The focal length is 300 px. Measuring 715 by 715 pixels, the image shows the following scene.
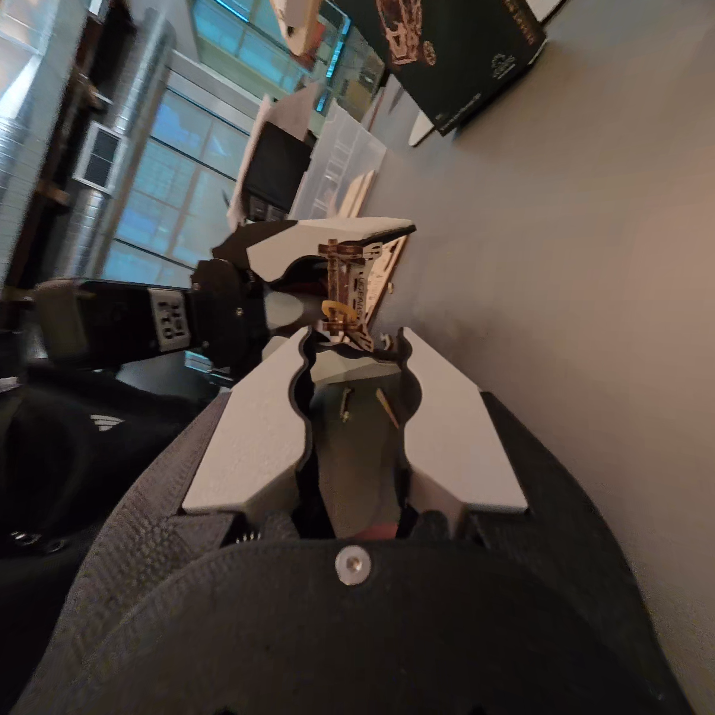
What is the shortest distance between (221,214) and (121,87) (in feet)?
5.319

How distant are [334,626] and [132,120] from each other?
5275 mm

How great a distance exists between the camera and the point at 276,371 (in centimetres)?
10.1

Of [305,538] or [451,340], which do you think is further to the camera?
[305,538]

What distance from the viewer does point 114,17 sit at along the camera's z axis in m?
3.330

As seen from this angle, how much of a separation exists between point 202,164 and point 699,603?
5.823 metres

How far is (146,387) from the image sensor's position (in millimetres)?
3212

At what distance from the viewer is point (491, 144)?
0.713 feet

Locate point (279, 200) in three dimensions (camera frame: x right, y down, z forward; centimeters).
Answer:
(-18.5, -37.0, 70.9)

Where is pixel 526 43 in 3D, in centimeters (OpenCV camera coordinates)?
(10.4, -19.2, 18.4)

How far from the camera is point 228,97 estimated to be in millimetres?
4298

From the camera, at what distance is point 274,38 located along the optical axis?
13.920ft

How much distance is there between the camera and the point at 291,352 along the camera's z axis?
0.110 m

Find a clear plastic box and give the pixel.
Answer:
[340,162]

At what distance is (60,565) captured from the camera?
187 mm

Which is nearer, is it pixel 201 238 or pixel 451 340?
pixel 451 340

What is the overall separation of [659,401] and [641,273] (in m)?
0.045

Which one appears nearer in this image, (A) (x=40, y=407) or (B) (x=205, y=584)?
(B) (x=205, y=584)
